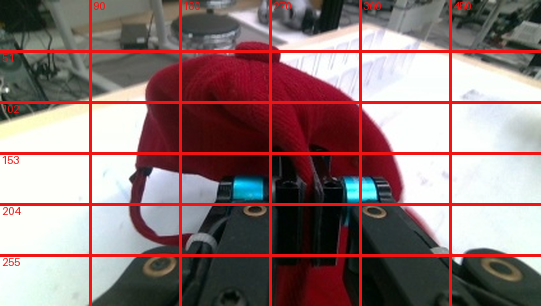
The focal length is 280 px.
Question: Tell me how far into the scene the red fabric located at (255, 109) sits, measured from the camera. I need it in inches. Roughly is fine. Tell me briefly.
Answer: It's 4 in away.

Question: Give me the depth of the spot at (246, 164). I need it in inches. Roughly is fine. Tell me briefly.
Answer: About 5 in from the camera.

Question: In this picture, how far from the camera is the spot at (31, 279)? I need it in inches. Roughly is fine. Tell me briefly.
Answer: That's 8 in.

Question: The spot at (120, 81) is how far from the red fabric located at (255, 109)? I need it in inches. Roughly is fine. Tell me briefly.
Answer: That's roughly 72 in.

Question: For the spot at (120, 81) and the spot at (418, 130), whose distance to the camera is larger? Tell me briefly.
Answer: The spot at (120, 81).

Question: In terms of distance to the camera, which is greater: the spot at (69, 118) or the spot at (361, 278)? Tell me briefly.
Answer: The spot at (69, 118).

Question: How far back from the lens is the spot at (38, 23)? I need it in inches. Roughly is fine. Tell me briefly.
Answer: It's about 81 in away.

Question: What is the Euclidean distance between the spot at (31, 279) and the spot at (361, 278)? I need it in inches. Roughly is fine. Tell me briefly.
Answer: approx 9 in

